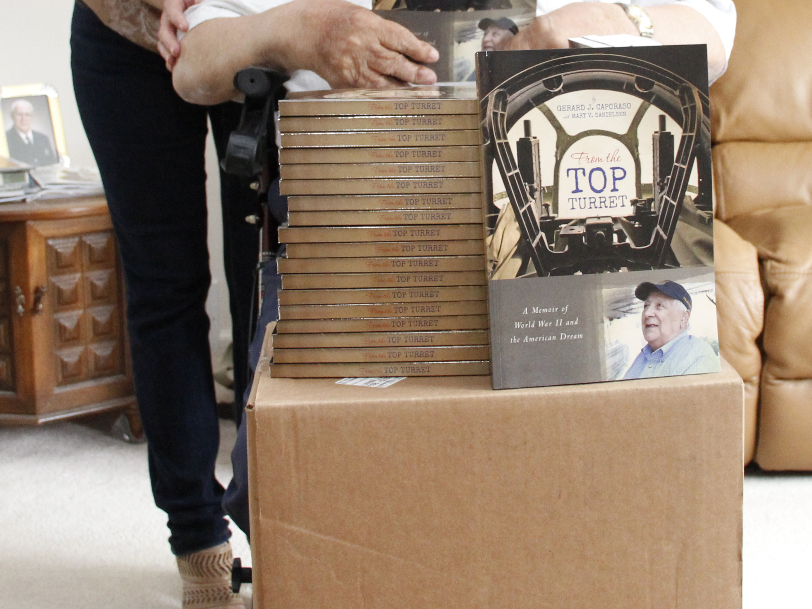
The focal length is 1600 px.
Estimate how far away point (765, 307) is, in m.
2.759
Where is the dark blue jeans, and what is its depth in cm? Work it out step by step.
Location: (167, 259)
Opposite edges: (85, 5), (210, 546)
Apparent span = √((210 - 85)² + (546 - 5)²) = 555 px
Real span ≈ 80.1 cm
Depth = focal length × real span / apparent span = 1600 × 80.1 / 555 = 230.9 cm
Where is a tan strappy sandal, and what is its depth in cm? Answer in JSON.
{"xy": [212, 598], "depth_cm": 231.5}
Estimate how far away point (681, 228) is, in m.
1.608
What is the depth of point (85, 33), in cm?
232.8
